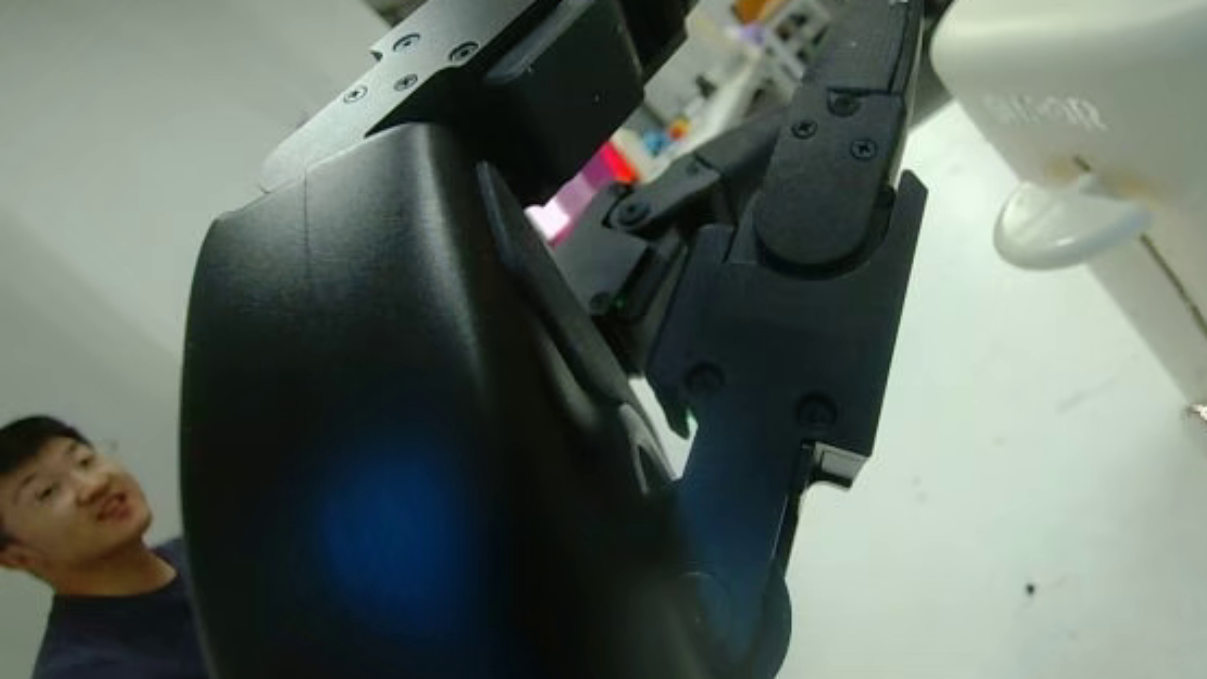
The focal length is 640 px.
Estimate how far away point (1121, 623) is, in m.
0.208
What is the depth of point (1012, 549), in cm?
25.3
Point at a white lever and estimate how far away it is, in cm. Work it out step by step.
Location: (1066, 227)
Opposite edges: (995, 232), (1148, 210)
Size in the image = sqrt((1148 - 995)**2 + (232 - 210)**2) = 155 px
Real size ~ 3.3 cm
Distance = focal length * real size / size in the image = 640 * 3.3 / 155 = 13.6 cm
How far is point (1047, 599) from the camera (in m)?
0.231
